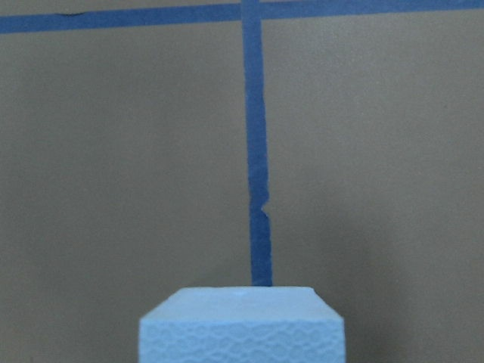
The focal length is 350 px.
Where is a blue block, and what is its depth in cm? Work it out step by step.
Location: (204, 324)
Edge pixels: (140, 324), (343, 324)
Size in pixels = 343 - 140 = 203 px
Real size ≈ 5.3 cm
Depth = focal length × real size / size in pixels = 350 × 5.3 / 203 = 9.1 cm
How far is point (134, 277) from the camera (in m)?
0.17
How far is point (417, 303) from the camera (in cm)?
16.3
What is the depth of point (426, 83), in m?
0.18
